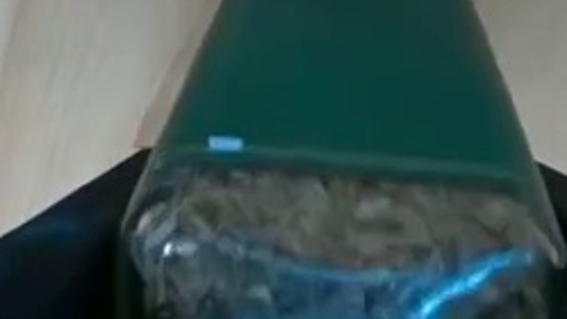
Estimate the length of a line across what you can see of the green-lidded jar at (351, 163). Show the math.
Actual span ≈ 4.0 cm
Edge pixels: (161, 141), (543, 187)
Span in the image = sqrt((543 - 161)^2 + (187 - 141)^2) = 385 px
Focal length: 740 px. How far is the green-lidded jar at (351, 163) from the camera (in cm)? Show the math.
Depth = focal length * actual span / span in the image = 740 * 4.0 / 385 = 7.7 cm
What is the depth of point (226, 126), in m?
0.080
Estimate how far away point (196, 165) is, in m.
0.075
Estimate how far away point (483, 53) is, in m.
0.101
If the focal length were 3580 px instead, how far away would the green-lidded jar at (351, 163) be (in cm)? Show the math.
Depth = focal length * actual span / span in the image = 3580 * 4.0 / 385 = 37.2 cm
